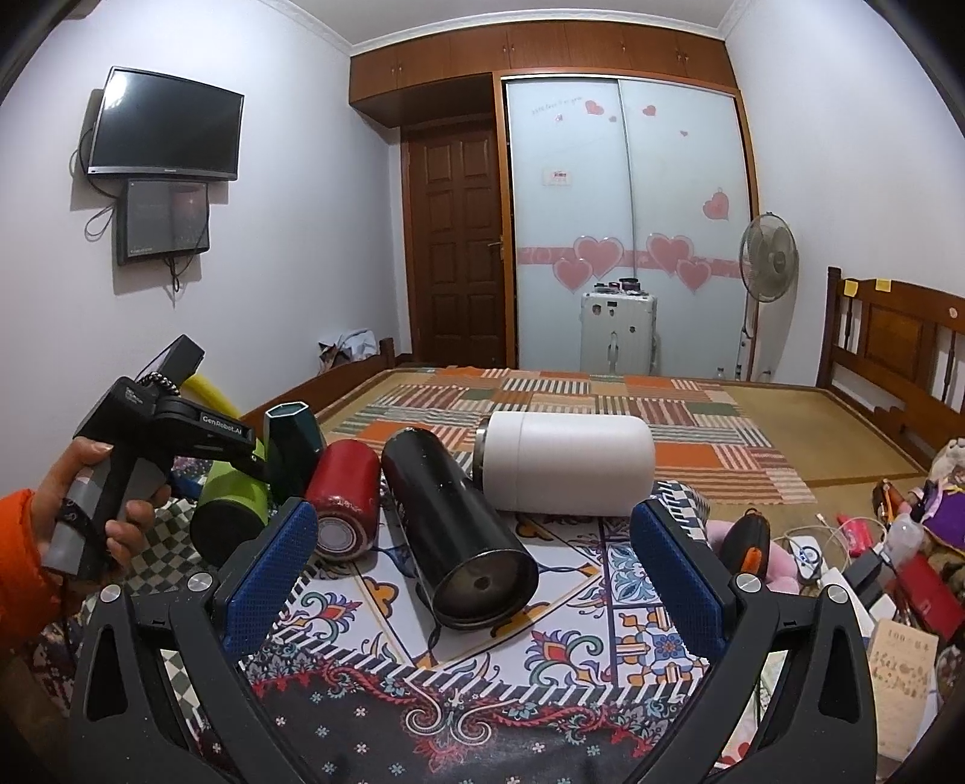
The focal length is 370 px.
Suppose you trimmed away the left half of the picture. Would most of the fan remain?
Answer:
yes
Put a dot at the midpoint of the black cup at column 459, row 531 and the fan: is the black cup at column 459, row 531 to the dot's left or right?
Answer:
left
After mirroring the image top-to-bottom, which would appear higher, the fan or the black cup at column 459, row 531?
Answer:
the black cup
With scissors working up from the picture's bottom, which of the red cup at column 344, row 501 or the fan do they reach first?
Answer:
the red cup
